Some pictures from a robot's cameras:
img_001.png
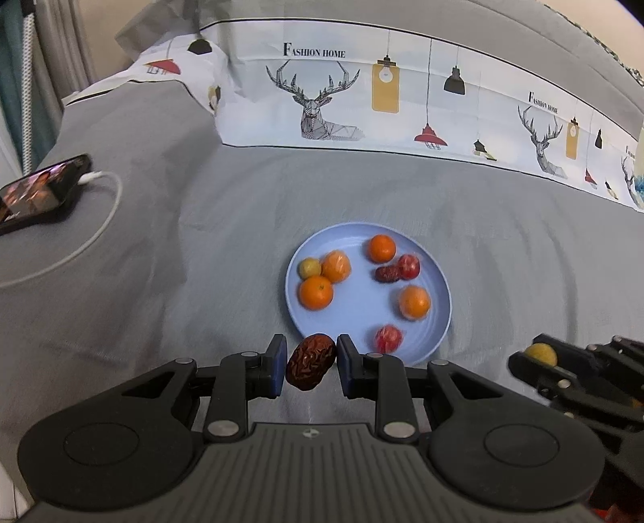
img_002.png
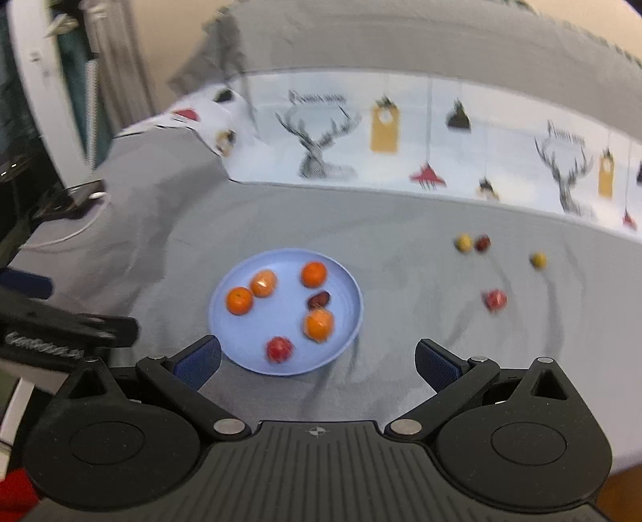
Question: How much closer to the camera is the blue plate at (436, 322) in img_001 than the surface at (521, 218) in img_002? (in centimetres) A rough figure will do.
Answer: 17 cm

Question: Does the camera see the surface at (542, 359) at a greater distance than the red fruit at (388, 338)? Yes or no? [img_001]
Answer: no

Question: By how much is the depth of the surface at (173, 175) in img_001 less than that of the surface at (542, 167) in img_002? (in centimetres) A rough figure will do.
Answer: 21 cm

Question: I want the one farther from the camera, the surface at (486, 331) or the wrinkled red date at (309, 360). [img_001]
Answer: the surface at (486, 331)

